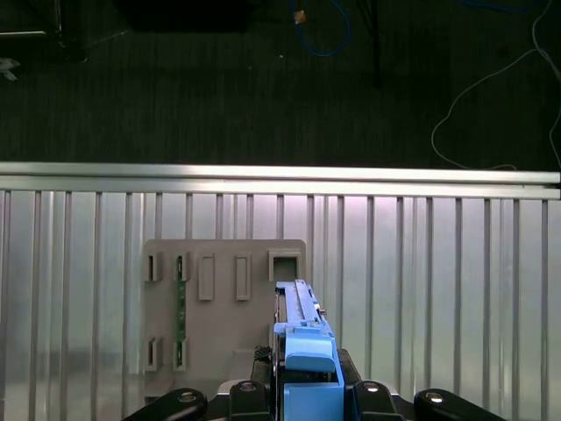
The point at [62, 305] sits 44.5 cm from the camera.
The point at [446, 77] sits 129.9 cm from the camera.
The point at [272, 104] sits 128.0 cm from the camera.
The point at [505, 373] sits 46.0 cm from the camera.
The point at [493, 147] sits 130.0 cm from the camera.
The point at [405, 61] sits 129.6 cm from the camera.
